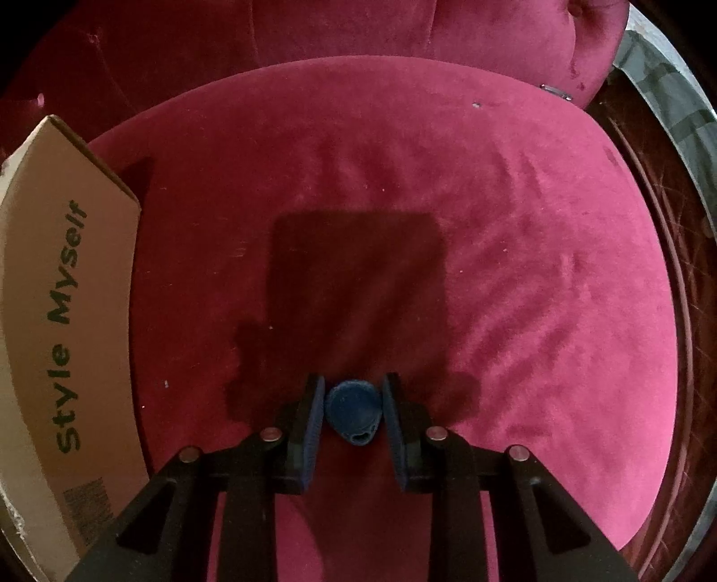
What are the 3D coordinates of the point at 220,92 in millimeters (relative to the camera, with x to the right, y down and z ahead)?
(-126, -206, 178)

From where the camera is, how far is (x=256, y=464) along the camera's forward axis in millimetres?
62

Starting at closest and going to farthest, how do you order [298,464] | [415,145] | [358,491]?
1. [298,464]
2. [358,491]
3. [415,145]

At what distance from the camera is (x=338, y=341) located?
0.437 feet

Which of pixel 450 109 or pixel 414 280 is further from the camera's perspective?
pixel 450 109

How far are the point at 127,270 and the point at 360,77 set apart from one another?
232mm

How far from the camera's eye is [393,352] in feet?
0.43

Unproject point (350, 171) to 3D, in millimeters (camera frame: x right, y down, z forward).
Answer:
(-2, -81, 148)

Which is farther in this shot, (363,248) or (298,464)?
(363,248)

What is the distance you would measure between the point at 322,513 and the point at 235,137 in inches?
9.77

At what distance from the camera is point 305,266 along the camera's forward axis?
139mm

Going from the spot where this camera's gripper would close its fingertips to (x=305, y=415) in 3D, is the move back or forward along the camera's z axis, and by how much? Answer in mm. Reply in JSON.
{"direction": "back", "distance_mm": 44}

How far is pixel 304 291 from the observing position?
0.14 meters

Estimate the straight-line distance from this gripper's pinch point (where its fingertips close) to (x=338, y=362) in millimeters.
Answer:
14

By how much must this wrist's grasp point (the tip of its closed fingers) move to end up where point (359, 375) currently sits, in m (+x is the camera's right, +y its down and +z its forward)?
(0.002, -0.005, 0.002)

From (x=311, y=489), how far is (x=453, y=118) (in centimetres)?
25.7

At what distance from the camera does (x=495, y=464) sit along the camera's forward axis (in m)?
0.07

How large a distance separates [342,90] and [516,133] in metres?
0.14

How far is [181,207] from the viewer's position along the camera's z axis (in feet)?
0.48

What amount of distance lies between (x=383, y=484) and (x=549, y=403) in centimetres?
10.8

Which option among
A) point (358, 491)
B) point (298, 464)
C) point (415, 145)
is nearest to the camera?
point (298, 464)

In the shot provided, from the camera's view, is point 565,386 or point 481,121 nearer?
point 565,386

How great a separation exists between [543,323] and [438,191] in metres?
0.10

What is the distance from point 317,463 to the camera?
12.5 centimetres

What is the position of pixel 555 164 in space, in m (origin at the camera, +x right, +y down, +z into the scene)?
(0.161, -0.116, 0.153)

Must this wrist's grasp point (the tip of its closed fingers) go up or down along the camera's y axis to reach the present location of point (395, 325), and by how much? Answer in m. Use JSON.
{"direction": "up", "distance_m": 0.029}

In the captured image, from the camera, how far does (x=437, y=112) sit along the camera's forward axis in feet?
0.52
